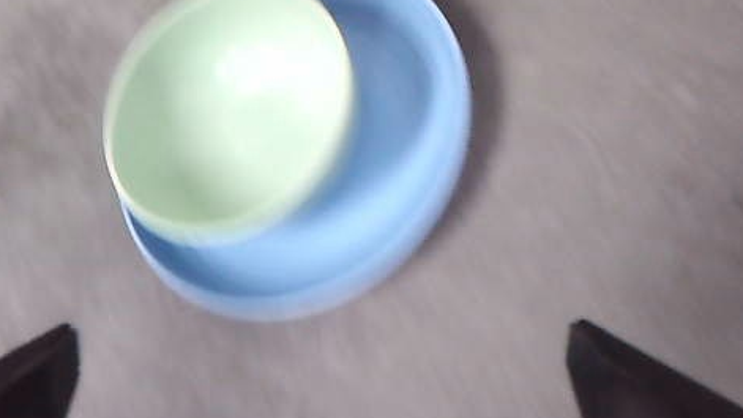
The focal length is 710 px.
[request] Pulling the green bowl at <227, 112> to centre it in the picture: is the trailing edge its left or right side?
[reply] left
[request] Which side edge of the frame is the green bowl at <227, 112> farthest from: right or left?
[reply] right
